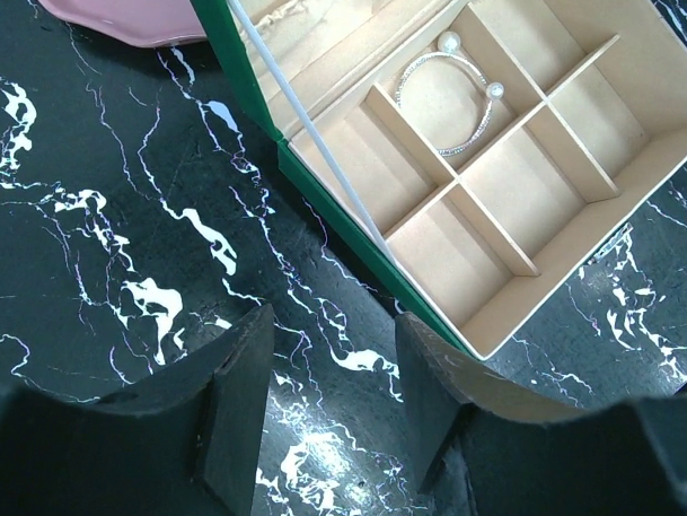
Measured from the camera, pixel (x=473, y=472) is 63 millimetres away.
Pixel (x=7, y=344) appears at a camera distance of 272 millimetres.
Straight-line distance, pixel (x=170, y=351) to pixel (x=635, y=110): 370 millimetres.
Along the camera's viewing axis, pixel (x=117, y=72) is 285 millimetres out.
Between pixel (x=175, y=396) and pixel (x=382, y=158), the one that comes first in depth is pixel (x=175, y=396).
